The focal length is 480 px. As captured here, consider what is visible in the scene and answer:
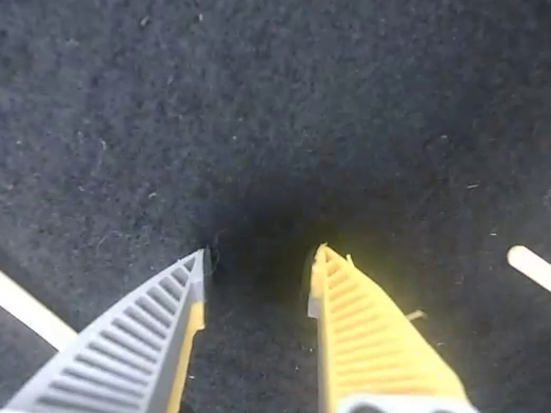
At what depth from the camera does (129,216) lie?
0.353ft

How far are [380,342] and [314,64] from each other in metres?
0.056

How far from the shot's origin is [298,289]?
0.120 meters

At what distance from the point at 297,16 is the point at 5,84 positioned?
0.059 meters

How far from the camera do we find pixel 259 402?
5.35 inches

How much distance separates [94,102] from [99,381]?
5.3cm

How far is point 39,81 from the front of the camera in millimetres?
93

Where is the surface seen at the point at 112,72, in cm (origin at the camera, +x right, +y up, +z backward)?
(-3.2, 2.7, -9.4)

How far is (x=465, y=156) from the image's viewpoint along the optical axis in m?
0.109

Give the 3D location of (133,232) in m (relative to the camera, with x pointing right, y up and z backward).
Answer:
(-0.033, -0.006, -0.109)

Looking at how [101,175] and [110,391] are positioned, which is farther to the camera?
[101,175]

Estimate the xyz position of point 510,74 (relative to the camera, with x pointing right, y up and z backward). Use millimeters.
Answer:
(49, 28, -102)

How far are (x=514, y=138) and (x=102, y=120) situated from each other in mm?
89

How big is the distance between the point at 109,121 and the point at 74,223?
0.085 feet

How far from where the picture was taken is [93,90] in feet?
0.311

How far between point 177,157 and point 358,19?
0.046 m

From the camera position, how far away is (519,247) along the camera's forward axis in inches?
4.75

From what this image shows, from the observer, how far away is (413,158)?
0.353 feet

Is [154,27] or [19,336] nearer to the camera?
[154,27]

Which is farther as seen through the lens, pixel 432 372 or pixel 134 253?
pixel 134 253

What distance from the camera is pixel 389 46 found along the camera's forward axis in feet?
0.318
